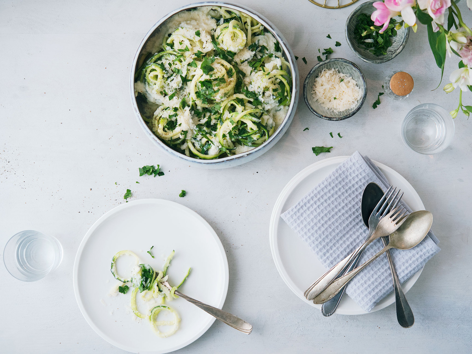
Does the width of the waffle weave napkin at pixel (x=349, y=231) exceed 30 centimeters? No
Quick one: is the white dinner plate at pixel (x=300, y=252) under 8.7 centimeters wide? No
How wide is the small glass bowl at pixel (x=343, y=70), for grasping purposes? 8.6 centimeters
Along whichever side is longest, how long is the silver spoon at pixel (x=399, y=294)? 19.7 centimeters
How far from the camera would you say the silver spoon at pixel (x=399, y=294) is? 54.7 centimeters
